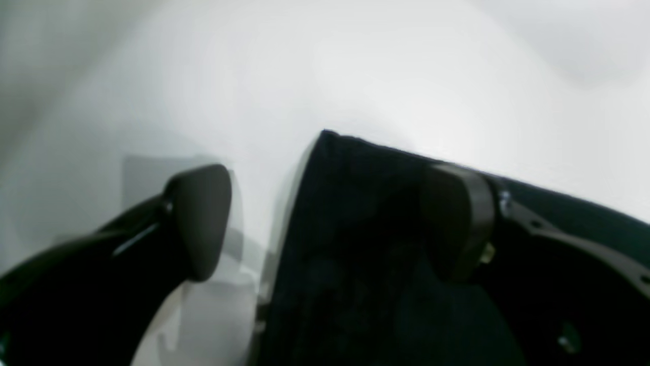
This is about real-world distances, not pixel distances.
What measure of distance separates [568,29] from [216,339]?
0.206 m

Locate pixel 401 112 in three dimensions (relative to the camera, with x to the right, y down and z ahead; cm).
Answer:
(3.1, -3.2, 11.8)

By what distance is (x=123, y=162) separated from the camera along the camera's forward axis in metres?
0.118

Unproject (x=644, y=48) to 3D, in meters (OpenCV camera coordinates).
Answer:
(0.139, -0.061, 0.118)

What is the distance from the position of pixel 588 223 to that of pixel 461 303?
0.221 ft

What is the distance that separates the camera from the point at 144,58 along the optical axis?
0.375 ft

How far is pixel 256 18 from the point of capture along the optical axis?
11.4 centimetres

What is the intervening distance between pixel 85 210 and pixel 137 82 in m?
0.060

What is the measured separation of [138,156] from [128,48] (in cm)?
4.5

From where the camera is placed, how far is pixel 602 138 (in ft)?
0.396

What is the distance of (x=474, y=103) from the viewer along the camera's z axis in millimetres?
119

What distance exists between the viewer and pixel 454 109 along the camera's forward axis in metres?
0.119

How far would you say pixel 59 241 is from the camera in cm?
12.0

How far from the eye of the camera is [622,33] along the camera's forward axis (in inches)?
4.62

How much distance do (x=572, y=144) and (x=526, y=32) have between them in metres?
0.053

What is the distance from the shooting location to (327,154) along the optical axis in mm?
115

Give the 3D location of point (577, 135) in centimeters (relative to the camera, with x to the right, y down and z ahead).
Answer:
(10.9, -2.2, 12.0)

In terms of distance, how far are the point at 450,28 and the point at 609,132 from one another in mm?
85
